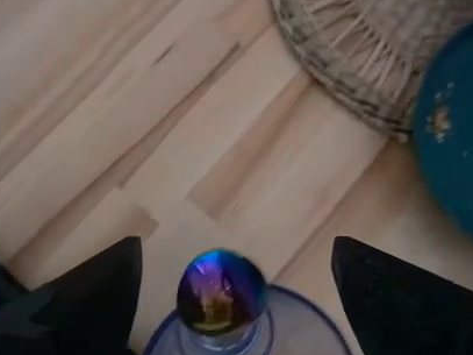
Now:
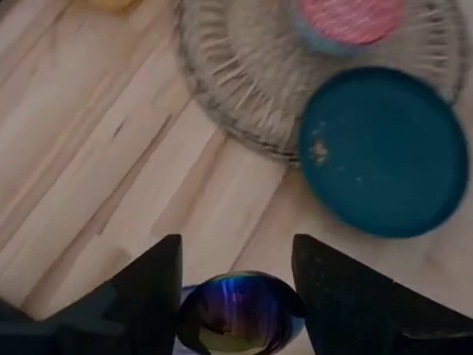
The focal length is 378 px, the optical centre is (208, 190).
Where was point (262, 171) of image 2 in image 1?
[351, 139]
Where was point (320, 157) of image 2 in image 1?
[439, 132]
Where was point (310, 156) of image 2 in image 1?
[427, 128]
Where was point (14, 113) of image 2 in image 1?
[35, 11]
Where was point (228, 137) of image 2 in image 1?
[312, 85]
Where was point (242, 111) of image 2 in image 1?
[338, 51]
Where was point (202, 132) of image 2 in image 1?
[279, 72]
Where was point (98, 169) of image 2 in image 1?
[131, 101]
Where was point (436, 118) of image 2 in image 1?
out of view
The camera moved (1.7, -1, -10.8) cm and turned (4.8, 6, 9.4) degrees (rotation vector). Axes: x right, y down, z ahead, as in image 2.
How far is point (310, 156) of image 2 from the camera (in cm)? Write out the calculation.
Match in image 1: (427, 128)
Lens distortion: small
Corrected for the turn = (427, 128) rotated by (-4.8, -6, -9.4) degrees = (365, 133)
Shift in x = 365 - 310 = 55 px
Pixels from centre = 365 - 208 = 157 px
Depth = (focal length · move right - pixels from centre · move ahead) / shift = (378 · 1.7 - 157 · (-10.8)) / 55 = (642.6 - (-1695.6)) / 55 = 2338.2 / 55 = 42.5 cm
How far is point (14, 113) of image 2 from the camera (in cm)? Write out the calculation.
Match in image 1: (35, 11)
Lens distortion: small
Corrected for the turn = (35, 11) rotated by (-4.8, -6, -9.4) degrees = (-34, 73)
Shift in x = -34 - 14 = -48 px
Pixels from centre = -34 - 208 = -242 px
Depth = (focal length · move right - pixels from centre · move ahead) / shift = (378 · 1.7 - (-242) · (-10.8)) / (-48) = (642.6 - 2613.6) / (-48) = -1971 / (-48) = 41.1 cm
